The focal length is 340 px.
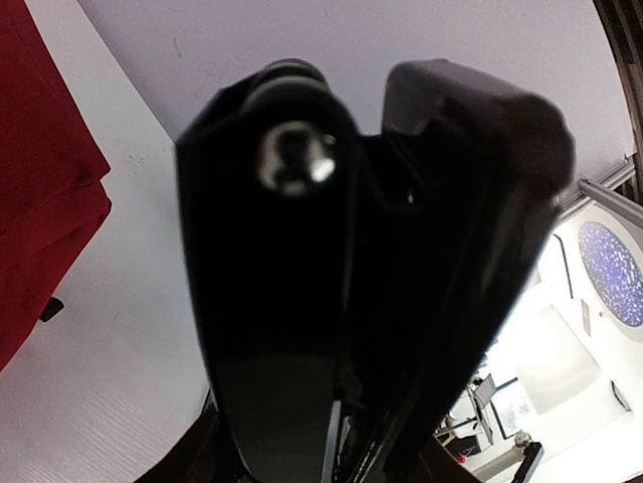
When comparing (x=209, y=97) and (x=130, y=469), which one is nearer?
(x=130, y=469)

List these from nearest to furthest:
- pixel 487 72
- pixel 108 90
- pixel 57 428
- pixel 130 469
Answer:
pixel 57 428 → pixel 130 469 → pixel 108 90 → pixel 487 72

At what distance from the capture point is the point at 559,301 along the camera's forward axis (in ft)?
12.614

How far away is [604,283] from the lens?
8.971 ft

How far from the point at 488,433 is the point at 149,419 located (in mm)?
2618

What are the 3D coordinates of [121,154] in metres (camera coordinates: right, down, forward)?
(-0.293, -0.123, 0.457)

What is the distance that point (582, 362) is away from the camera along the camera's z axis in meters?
3.477

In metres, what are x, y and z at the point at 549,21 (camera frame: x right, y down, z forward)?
(0.485, -0.438, 0.490)

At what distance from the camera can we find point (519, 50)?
531 millimetres

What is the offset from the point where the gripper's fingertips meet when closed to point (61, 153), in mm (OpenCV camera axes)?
(-163, -105, 82)

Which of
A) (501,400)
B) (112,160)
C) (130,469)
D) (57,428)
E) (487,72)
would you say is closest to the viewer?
(57,428)

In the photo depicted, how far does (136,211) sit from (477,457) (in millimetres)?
4733

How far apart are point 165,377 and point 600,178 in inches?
37.68

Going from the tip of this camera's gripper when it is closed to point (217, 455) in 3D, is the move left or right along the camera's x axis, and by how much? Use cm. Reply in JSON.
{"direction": "left", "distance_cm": 2.2}

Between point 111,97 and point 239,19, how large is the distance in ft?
0.915

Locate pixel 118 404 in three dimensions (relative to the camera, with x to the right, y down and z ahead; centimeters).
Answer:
(-18.7, 16.2, 26.4)

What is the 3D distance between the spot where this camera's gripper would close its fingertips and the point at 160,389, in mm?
305

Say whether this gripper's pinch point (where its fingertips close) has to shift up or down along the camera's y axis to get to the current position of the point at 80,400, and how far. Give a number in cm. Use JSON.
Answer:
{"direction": "down", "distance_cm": 9.5}

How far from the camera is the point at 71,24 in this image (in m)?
0.451

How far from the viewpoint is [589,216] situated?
258.3cm

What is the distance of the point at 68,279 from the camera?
286mm

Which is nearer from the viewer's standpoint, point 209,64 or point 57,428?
point 57,428

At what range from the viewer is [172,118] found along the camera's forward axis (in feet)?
2.084

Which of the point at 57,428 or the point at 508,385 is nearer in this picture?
the point at 57,428

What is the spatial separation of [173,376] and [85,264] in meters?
0.160

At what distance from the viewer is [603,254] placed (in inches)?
101.82

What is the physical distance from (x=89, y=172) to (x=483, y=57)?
67.3 centimetres
